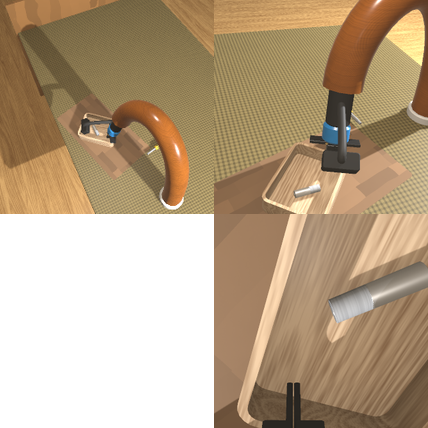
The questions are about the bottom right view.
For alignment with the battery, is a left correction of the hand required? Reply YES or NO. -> NO
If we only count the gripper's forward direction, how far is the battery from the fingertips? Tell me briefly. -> Still 2.6 centimeters.
